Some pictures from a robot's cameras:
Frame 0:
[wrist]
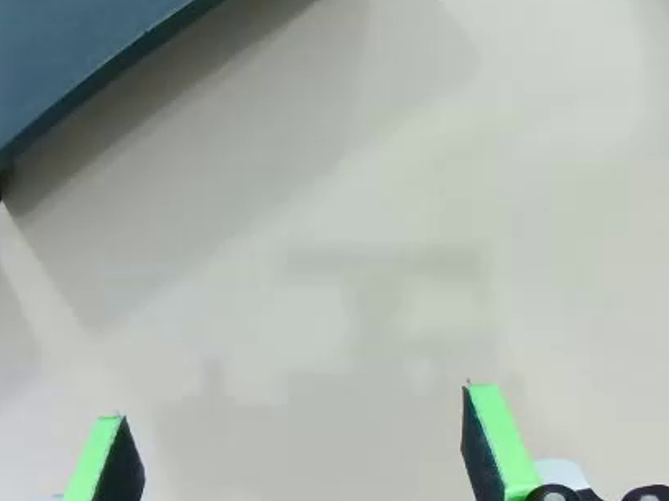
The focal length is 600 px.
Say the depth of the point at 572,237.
~242 mm

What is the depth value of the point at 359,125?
~253 mm

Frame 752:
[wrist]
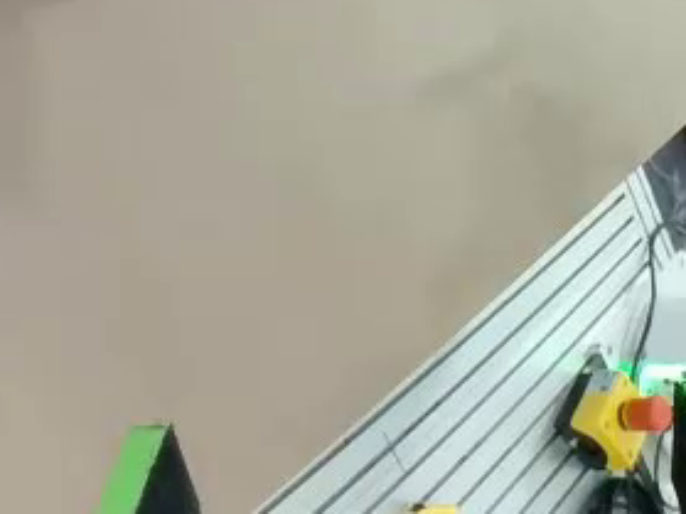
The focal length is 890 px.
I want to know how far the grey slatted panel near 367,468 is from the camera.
~728 mm

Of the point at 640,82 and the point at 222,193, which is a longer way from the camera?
the point at 640,82

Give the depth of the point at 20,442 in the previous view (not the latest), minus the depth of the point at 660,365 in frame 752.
-706 mm

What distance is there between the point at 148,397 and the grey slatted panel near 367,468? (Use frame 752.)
~312 mm

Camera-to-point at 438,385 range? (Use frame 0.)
~241 mm

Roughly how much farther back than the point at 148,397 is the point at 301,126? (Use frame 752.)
~90 mm

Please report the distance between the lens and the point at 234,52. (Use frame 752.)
~520 mm

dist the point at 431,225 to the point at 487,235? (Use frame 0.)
~24 mm

